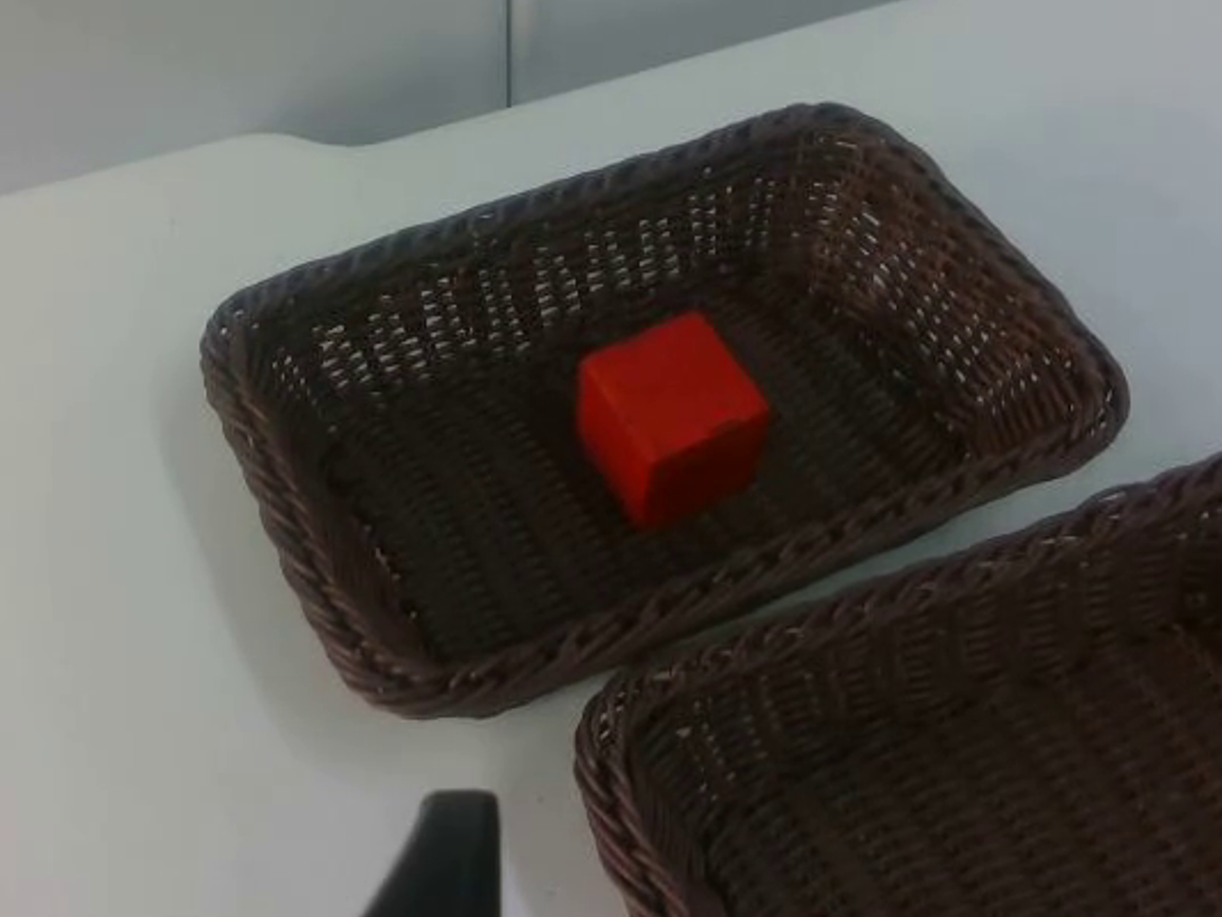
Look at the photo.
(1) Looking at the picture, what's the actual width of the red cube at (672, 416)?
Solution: 64 millimetres
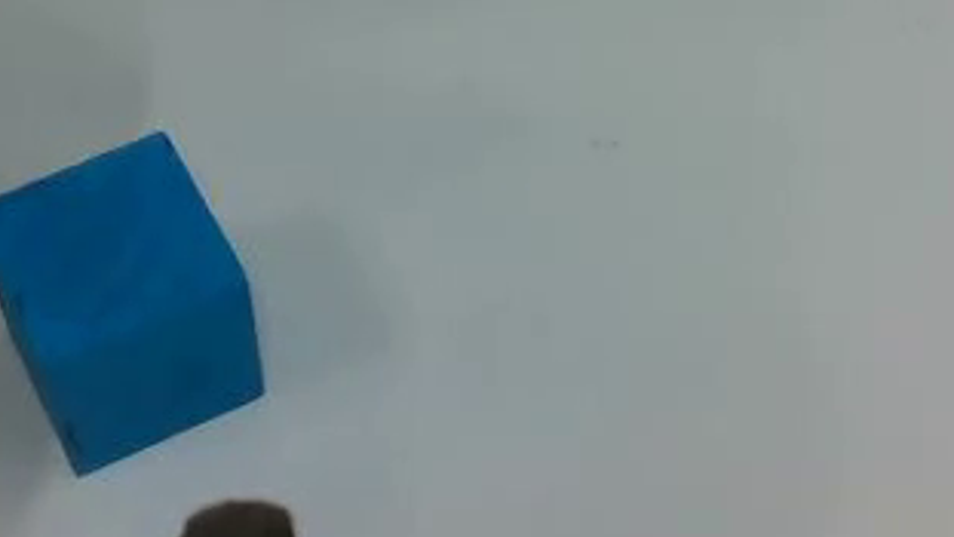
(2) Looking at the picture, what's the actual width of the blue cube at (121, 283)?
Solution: 50 millimetres
